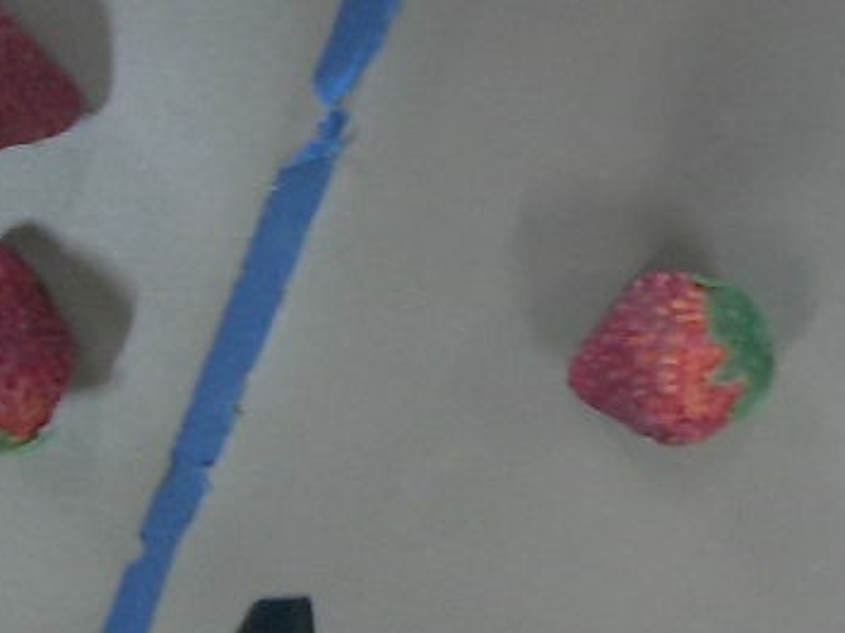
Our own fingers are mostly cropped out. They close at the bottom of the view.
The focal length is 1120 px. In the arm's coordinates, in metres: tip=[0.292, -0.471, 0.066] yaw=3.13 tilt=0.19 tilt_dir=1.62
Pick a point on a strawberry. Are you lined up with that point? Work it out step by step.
Strawberry: at (675, 362)
Going straight down, the gripper lands at: (622, 394)
Offset right in the image ~ 0.008 m
Offset up in the image ~ 0.019 m
Image right, in the arm's axes = (cos(yaw), sin(yaw)) = (cos(3.13), sin(3.13)) = (-1.000, 0.012)
Image up, in the arm's axes = (-sin(yaw), cos(yaw)) = (-0.012, -1.000)
Move = offset right * image right + offset up * image up = 0.008 * (-1.000, 0.012) + 0.019 * (-0.012, -1.000) = (-0.008, -0.019) m
Target = tip + move = (0.292, -0.471) + (-0.008, -0.019) = (0.284, -0.490) m
Length of the move = sqrt((-0.008)**2 + (-0.019)**2) = 0.021 m
Lined up (within 0.02 m)? 0.021 >= 0.02, so no
